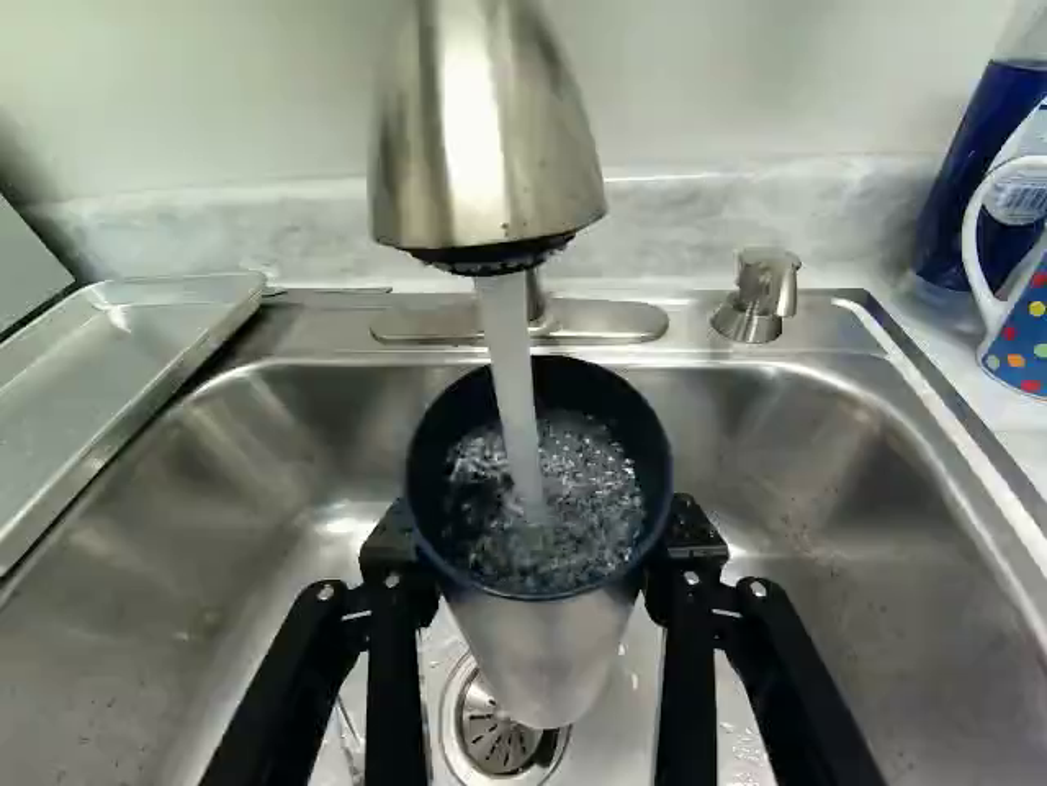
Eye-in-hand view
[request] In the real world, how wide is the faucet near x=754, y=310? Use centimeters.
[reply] 4.5 cm
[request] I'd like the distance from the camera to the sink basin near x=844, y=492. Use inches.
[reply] 11.2 in
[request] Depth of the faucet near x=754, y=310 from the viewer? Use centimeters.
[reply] 30.0 cm
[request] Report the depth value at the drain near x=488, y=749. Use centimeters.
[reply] 30.9 cm
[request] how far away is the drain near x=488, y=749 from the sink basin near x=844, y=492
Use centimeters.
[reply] 34.1 cm
